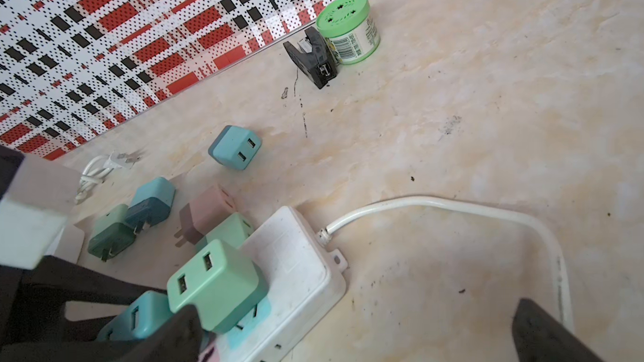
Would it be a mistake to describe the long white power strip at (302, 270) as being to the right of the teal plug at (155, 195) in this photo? No
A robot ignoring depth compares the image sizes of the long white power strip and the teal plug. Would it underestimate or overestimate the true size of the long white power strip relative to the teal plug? Overestimate
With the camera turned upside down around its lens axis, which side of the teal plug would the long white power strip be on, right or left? Left
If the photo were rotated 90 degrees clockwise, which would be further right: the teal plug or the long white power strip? The teal plug
